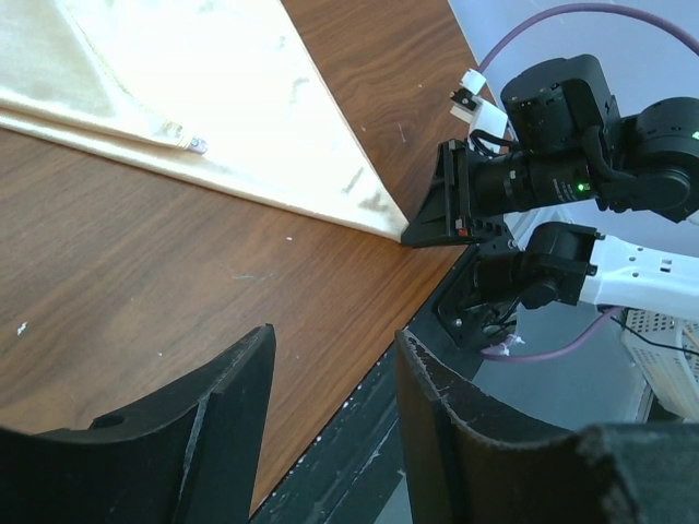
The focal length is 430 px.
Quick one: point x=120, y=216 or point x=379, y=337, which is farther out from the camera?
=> point x=379, y=337
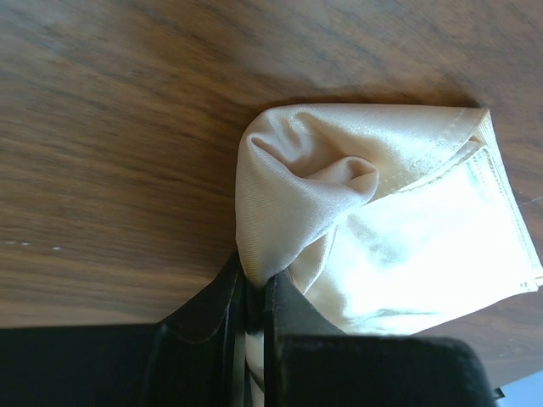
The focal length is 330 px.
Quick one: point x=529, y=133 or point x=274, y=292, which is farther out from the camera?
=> point x=529, y=133
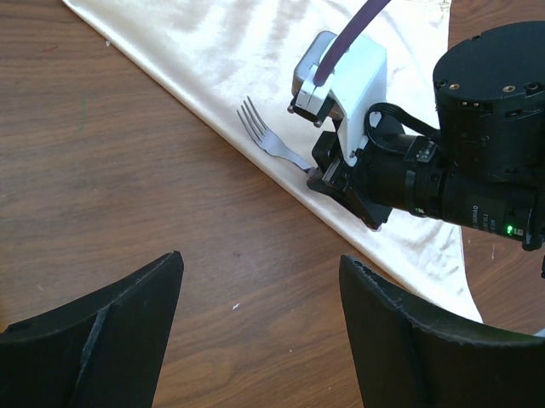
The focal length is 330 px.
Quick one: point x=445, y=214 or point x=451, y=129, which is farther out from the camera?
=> point x=445, y=214
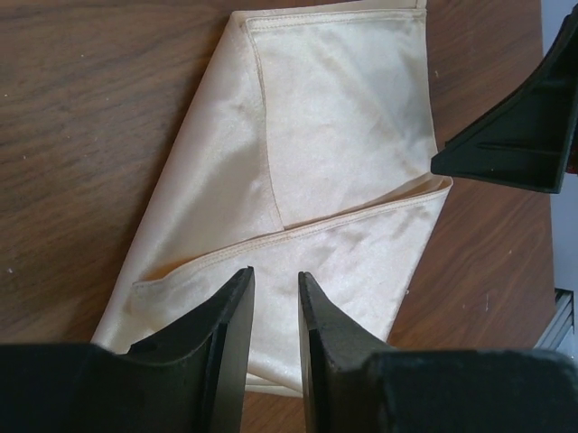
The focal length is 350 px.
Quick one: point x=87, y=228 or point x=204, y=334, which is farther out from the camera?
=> point x=87, y=228
